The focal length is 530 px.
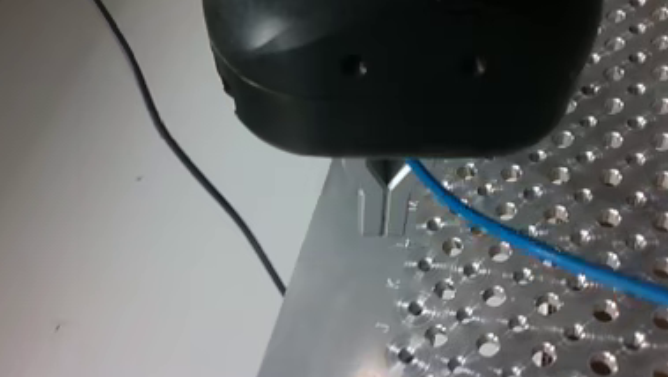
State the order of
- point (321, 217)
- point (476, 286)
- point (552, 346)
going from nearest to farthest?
point (552, 346) → point (476, 286) → point (321, 217)

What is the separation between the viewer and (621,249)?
0.21 metres

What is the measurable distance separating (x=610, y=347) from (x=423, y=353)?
6.8 centimetres

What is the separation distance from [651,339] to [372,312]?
0.343 ft

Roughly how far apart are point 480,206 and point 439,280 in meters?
0.04

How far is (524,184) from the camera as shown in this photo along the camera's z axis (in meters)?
0.24

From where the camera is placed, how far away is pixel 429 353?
211 millimetres

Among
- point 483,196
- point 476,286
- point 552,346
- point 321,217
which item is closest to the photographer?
point 552,346

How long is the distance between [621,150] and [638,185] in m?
0.02

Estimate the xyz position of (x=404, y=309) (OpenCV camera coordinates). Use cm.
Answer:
(3.0, 5.1, 22.5)

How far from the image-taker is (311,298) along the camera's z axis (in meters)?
0.24

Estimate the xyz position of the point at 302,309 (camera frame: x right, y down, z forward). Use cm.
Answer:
(-1.4, 5.4, 24.1)

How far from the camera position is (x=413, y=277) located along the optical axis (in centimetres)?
23.2

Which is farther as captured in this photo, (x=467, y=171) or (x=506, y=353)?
(x=467, y=171)

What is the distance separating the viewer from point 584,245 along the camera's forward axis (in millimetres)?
215

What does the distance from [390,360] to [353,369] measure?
16 mm

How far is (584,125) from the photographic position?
0.25m

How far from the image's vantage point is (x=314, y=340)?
9.07 inches

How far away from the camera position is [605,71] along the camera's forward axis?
25.9cm

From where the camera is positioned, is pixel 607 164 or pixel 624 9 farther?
pixel 624 9

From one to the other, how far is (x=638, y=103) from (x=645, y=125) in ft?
0.04

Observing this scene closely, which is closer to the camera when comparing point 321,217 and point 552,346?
point 552,346

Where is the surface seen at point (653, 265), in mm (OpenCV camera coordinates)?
(122, 29, 203)
